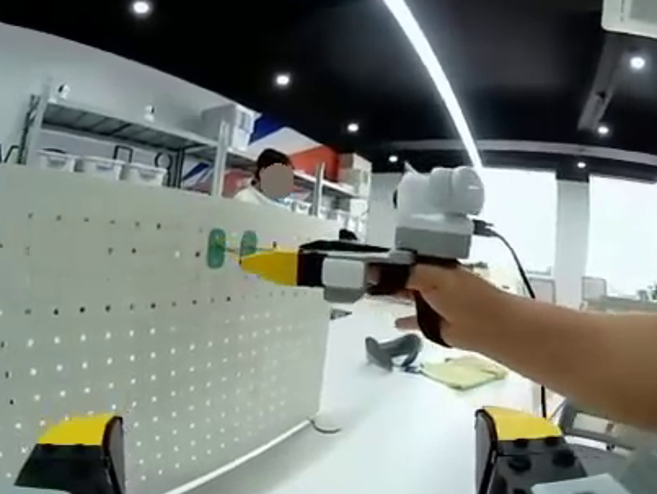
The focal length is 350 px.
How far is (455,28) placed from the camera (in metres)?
2.34

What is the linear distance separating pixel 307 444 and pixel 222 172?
2.42 m

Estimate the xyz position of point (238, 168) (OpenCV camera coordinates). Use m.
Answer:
(-0.874, -0.777, 3.265)

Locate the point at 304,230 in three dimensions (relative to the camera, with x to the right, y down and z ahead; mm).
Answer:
(-36, -24, 509)

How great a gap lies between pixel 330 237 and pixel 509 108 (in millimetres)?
4095

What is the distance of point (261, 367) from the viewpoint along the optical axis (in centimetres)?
45.1

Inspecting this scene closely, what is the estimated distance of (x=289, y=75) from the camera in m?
3.40

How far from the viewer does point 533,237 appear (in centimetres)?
504.7

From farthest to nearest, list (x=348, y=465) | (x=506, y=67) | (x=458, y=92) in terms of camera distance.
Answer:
(x=458, y=92), (x=506, y=67), (x=348, y=465)

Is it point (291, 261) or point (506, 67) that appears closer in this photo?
point (291, 261)

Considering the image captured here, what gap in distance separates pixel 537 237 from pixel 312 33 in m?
4.65

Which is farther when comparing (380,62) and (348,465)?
(380,62)

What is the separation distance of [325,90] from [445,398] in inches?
147.52

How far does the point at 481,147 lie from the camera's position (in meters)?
4.59

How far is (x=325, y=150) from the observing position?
203.92 inches

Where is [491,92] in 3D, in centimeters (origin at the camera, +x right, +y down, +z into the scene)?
(186.2, -172.6, 328.8)

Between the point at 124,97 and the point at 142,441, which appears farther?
the point at 124,97

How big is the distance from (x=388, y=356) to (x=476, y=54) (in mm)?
2994

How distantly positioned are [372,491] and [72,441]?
447 millimetres

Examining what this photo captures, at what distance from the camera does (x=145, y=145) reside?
2.59 m

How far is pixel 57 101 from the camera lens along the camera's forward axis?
1416 millimetres

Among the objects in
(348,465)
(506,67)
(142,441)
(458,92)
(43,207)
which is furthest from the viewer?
(458,92)

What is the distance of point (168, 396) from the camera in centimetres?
31.8
